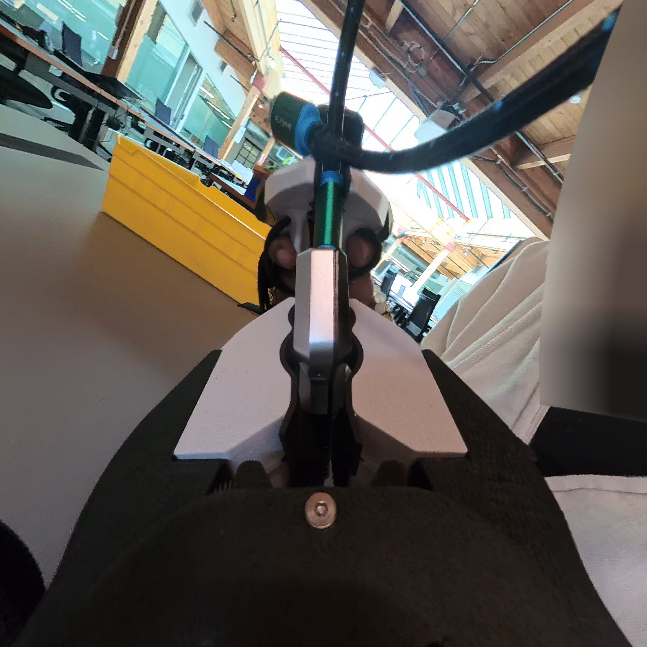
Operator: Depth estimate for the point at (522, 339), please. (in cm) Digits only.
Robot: 25.3
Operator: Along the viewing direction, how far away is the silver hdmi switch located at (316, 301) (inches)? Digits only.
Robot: 3.5
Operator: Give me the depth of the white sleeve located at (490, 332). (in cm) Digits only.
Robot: 28.6
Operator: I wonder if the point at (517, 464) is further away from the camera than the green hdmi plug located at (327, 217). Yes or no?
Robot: No
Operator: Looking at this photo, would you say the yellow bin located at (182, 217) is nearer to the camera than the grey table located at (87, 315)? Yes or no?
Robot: No
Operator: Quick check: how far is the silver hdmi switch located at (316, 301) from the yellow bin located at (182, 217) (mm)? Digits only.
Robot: 365
